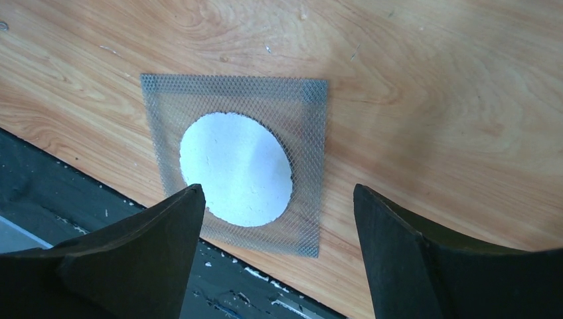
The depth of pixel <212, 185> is 20.4 centimetres.
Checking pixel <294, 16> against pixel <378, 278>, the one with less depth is pixel <378, 278>.
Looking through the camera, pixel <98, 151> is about 22.9 centimetres away.
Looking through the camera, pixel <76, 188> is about 25.7 centimetres away.
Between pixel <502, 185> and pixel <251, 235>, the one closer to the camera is pixel <502, 185>.
